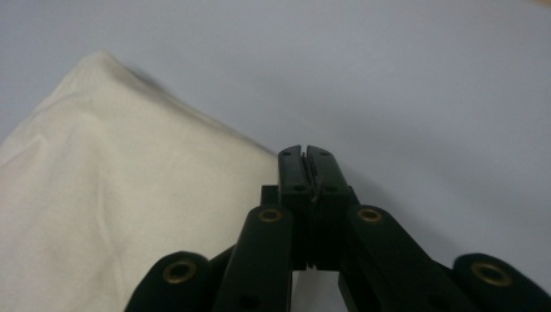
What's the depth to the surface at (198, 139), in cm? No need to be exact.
Maybe 14 centimeters.
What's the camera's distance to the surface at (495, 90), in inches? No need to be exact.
Around 6 inches.
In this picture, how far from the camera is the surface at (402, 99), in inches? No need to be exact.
Looks like 6 inches.
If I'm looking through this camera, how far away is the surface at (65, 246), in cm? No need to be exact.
About 13 centimeters from the camera.
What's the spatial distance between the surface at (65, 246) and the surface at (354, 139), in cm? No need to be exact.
approx 14 centimeters
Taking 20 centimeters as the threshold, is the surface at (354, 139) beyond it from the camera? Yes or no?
No
